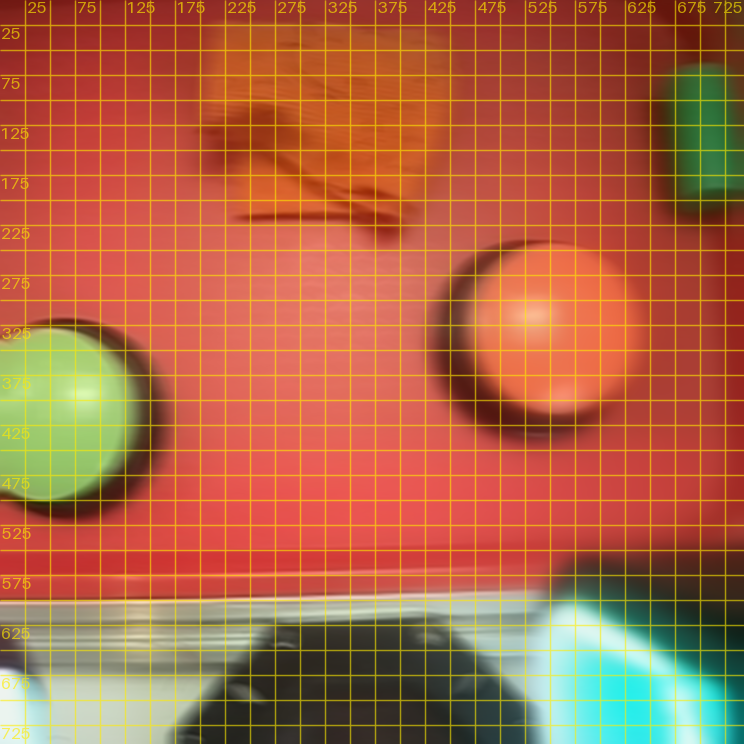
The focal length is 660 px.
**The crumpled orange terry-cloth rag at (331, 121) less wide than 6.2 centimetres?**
no

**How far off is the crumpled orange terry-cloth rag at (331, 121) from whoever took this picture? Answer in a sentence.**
That's 27.6 centimetres.

